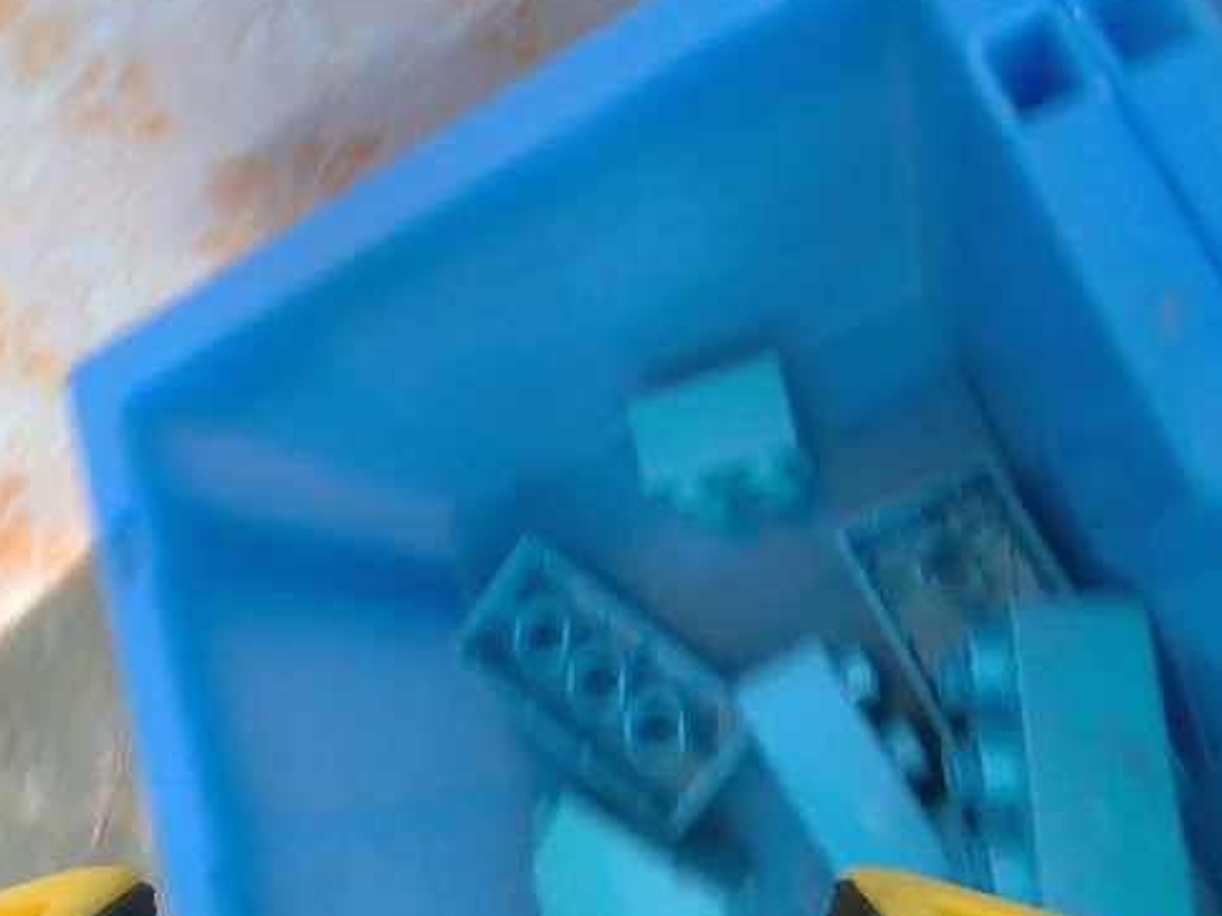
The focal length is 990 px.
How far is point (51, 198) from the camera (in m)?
0.22
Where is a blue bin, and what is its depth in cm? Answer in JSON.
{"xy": [856, 158], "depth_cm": 15.4}
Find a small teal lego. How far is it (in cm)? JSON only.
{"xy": [636, 714], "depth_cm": 20.9}
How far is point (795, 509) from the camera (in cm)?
21.6
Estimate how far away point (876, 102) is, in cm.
14.4
